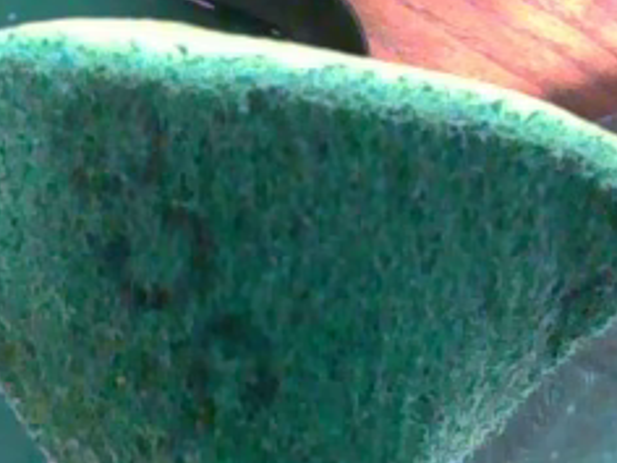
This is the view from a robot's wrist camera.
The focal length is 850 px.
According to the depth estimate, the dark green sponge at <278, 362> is 7.1 cm from the camera.
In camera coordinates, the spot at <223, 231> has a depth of 7.1 cm.
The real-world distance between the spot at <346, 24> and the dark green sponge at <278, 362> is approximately 16.1 cm.
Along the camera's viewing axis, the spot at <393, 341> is 7.3 cm out.
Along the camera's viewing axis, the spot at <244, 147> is 7.0 cm out.
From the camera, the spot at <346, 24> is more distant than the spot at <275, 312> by 14.8 cm.
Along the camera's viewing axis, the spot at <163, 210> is 7.1 cm out.
